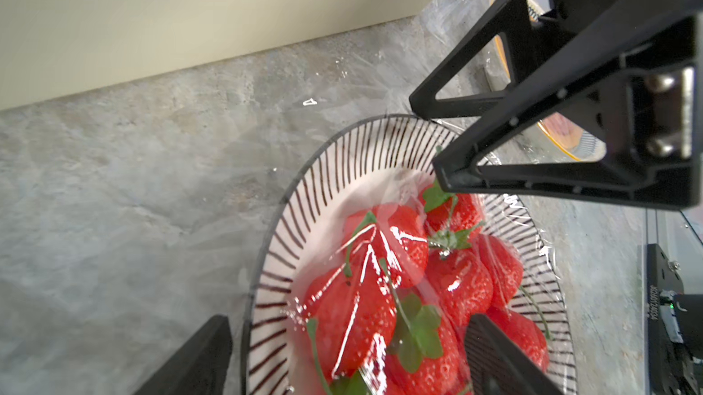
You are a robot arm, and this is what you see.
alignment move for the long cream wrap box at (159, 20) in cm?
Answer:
left: 7.1 cm and up: 7.9 cm
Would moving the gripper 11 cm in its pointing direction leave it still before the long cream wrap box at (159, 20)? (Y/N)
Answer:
N
